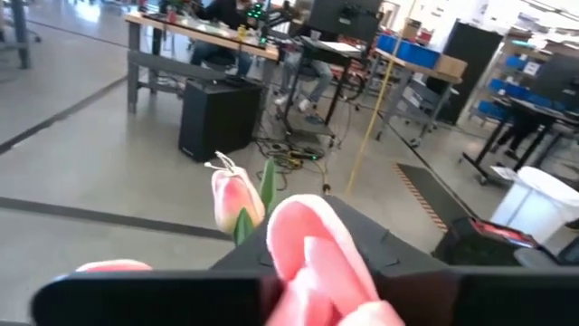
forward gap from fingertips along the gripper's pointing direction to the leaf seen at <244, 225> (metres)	0.076
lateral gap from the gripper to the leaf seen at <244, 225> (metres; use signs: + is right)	-0.040
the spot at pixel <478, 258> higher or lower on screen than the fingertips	lower
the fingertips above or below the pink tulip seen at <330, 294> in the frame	above
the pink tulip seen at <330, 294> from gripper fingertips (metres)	0.044
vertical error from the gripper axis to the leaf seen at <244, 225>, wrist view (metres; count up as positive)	-0.056
